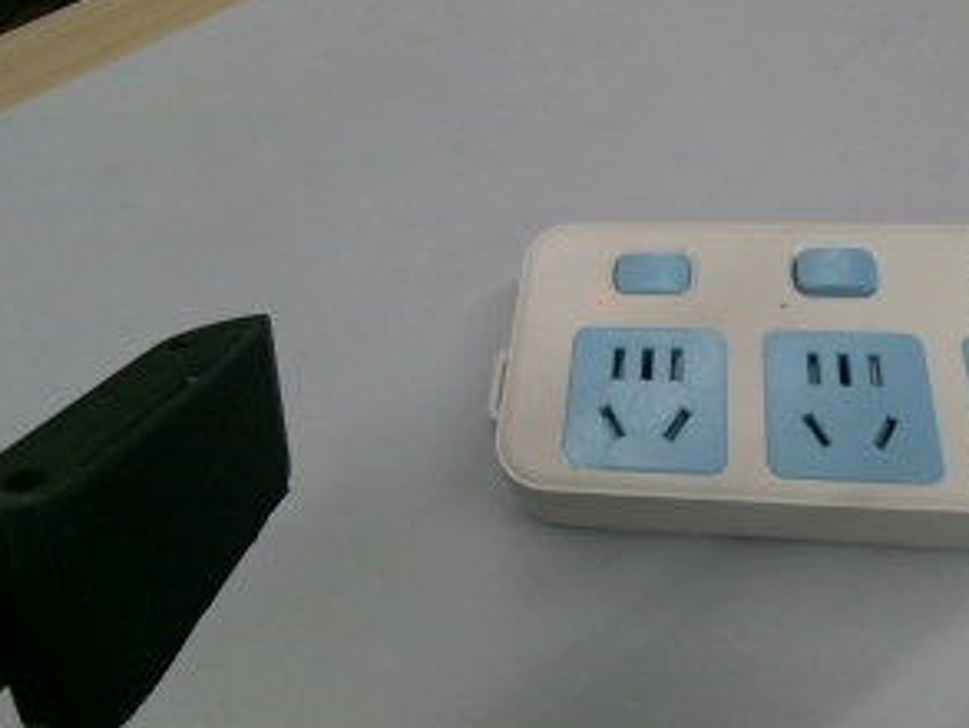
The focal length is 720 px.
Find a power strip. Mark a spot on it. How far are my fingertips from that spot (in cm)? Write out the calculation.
Where the fingertips would meet: pixel (646, 344), depth ≈ 11.2 cm
Power strip: pixel (745, 372), depth ≈ 15.5 cm
Ahead = object depth - fingertip depth = 15.5 - 11.2 = 4.3 cm
Right of the fingertips ≈ 2.5 cm
Down from the fingertips ≈ 0.7 cm
Straight-line distance = √(ahead² + right² + down²) = √(4.3² + 2.5² + 0.7²) = 5.0 cm
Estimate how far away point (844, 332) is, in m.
0.157
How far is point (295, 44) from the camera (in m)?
0.279
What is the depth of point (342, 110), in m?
0.256
